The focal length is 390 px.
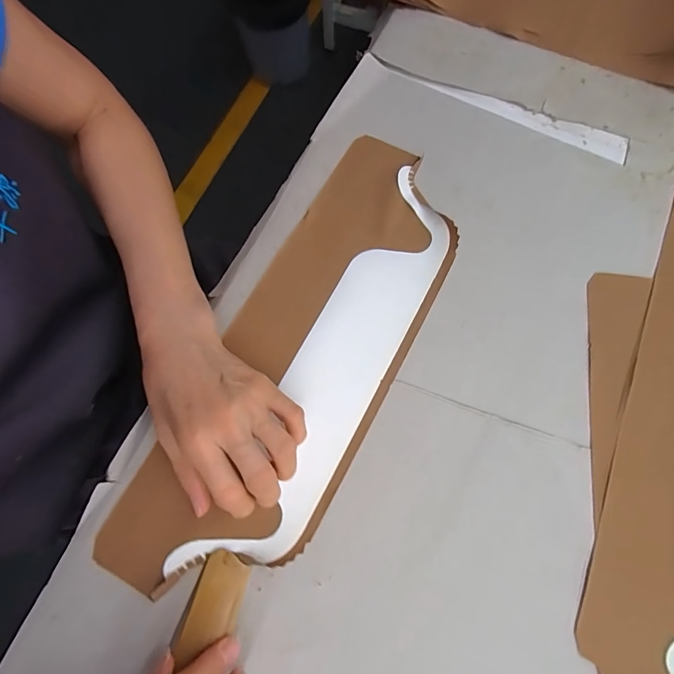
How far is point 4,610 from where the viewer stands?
98.4cm

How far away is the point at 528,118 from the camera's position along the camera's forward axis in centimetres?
38.0

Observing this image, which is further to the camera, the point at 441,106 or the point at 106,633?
the point at 441,106

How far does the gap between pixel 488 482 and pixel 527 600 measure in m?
0.075

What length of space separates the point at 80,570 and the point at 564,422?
14.25 inches

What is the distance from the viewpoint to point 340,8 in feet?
4.442

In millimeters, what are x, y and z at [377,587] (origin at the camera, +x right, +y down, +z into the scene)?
(28, 173, 269)

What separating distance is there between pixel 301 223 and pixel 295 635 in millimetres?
314

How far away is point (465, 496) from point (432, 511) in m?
0.026

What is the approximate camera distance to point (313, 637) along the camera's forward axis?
0.847 ft

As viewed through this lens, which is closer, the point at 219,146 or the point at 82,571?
the point at 82,571

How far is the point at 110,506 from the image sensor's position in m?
0.281

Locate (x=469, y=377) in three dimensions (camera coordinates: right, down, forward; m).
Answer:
(0.104, 0.032, 0.306)

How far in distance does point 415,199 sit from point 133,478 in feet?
1.064

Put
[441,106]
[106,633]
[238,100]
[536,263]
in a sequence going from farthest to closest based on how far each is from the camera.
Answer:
[238,100], [441,106], [536,263], [106,633]

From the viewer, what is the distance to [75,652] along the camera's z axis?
25.8 cm

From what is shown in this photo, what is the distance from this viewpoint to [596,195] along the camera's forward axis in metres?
0.347

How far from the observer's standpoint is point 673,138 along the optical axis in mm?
378

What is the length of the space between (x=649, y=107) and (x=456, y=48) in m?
0.205

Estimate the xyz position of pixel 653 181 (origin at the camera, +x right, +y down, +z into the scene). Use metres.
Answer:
(0.291, -0.143, 0.358)

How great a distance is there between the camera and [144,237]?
0.931ft

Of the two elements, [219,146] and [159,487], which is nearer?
[159,487]

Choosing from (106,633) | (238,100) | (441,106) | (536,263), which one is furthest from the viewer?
(238,100)
